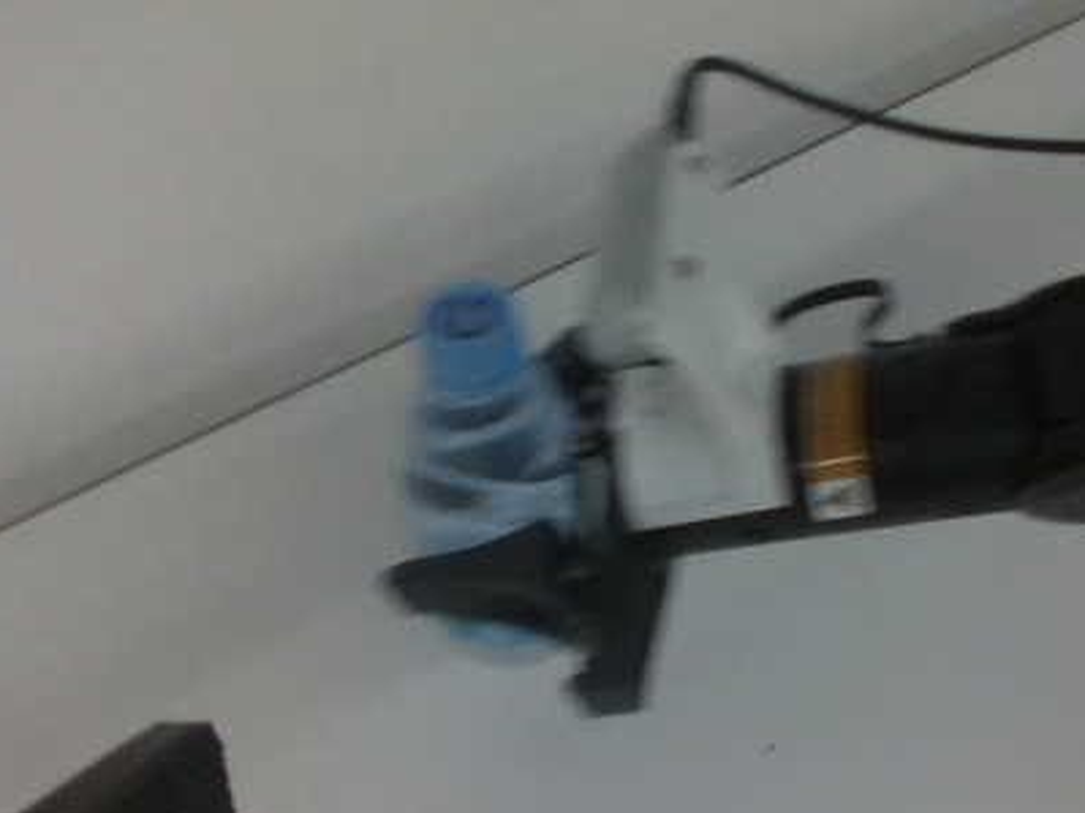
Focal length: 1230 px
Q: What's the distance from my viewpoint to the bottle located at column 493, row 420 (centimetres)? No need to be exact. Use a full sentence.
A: Looking through the camera, the bottle located at column 493, row 420 is about 40 cm away.
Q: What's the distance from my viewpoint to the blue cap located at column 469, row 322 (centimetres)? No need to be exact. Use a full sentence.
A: Looking through the camera, the blue cap located at column 469, row 322 is about 40 cm away.
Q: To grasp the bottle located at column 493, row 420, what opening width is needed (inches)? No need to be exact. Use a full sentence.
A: To fit around the bottle located at column 493, row 420, the fingers should spread 2 in.
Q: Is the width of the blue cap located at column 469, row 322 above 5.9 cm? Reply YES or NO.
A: NO
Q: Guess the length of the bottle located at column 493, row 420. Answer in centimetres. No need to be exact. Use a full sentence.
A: The estimated length of the bottle located at column 493, row 420 is 8 cm.
